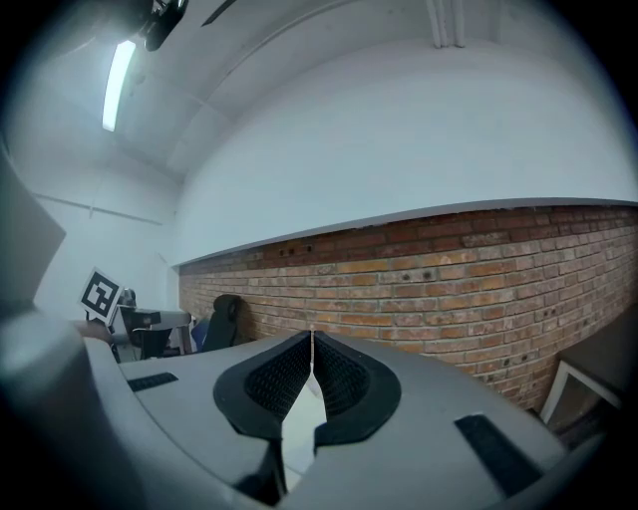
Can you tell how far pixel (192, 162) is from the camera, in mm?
I'd say 1826 millimeters.
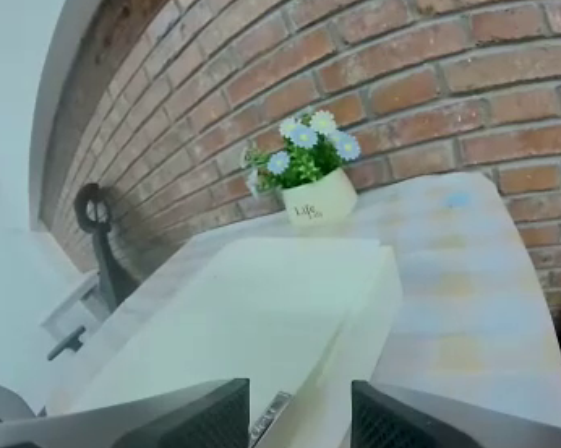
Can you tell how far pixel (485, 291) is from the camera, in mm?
I'd say 160 millimeters.
